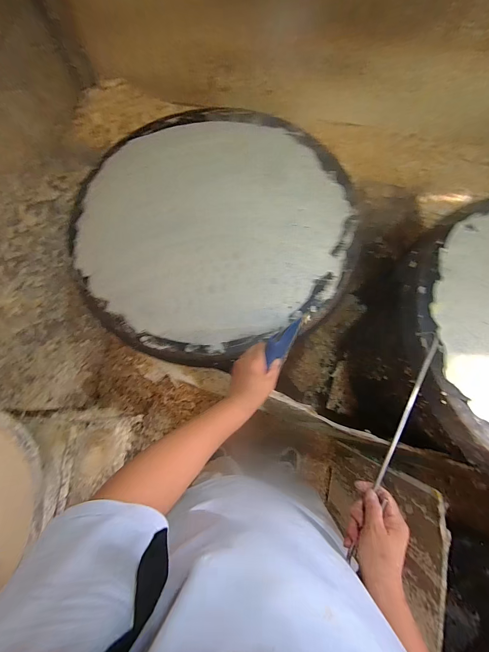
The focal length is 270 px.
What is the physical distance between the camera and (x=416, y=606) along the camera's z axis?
0.514 metres

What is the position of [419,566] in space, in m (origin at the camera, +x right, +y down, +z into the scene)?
(0.337, 0.463, 0.528)

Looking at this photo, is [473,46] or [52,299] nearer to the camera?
[473,46]

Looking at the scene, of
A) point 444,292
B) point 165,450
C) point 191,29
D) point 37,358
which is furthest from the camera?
point 37,358

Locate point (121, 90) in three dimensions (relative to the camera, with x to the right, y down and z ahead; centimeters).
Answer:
(-35.4, -67.9, 79.0)

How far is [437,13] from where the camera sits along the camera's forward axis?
554 mm

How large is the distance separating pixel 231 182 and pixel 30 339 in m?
0.710

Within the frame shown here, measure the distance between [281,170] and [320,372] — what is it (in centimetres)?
73.4

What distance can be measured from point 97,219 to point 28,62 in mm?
423

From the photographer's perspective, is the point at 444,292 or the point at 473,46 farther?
the point at 473,46

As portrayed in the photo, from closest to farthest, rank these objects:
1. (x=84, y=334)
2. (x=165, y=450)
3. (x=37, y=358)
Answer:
(x=165, y=450) < (x=37, y=358) < (x=84, y=334)

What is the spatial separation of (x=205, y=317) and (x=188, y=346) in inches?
2.56

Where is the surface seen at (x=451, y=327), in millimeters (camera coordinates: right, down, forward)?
(380, 3, 504)

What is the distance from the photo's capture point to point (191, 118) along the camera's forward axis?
66.6 cm

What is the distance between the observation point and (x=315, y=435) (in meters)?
1.158

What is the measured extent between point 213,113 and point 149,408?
1.020m

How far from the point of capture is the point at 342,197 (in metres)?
0.597

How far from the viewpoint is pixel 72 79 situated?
2.416 ft

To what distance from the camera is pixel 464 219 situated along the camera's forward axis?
57.1 cm

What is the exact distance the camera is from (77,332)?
982 millimetres

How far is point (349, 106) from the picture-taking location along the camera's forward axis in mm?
750

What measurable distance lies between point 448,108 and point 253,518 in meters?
0.996
